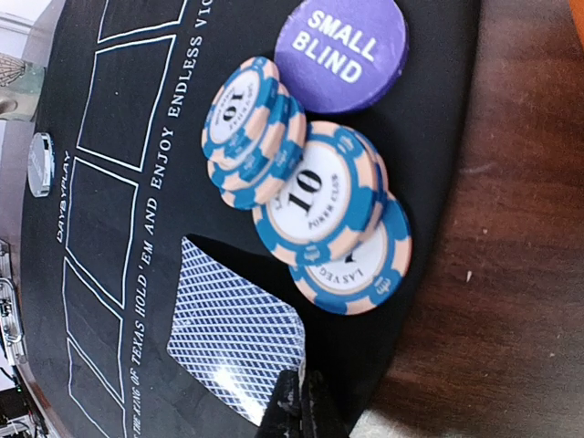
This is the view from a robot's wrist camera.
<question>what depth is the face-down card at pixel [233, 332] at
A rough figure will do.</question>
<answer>11 cm.</answer>
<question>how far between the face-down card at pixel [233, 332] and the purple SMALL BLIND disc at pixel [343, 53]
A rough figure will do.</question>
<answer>10 cm.</answer>
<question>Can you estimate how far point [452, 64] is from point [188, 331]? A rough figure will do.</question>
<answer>14 cm.</answer>
